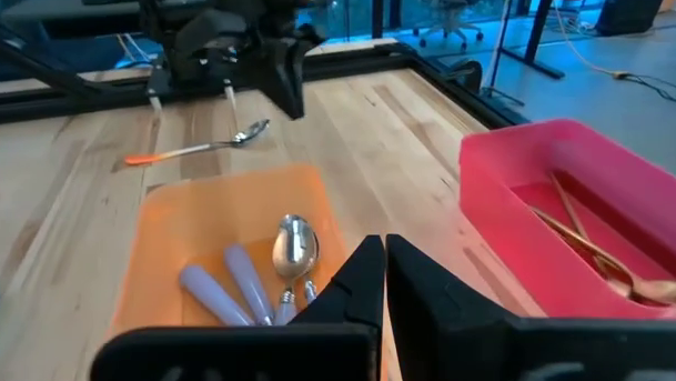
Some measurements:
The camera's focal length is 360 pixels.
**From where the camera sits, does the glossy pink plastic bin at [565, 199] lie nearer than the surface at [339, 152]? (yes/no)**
yes

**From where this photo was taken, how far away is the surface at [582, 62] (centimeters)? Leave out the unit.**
300.4

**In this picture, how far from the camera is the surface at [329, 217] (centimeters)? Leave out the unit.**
27.1

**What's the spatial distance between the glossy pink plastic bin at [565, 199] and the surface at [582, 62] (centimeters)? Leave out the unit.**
346.3

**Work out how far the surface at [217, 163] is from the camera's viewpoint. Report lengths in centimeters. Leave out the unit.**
41.5

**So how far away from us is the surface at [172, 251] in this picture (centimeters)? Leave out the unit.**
28.3

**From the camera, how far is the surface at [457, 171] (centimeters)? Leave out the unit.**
38.4

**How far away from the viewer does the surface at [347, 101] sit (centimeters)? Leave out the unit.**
53.5

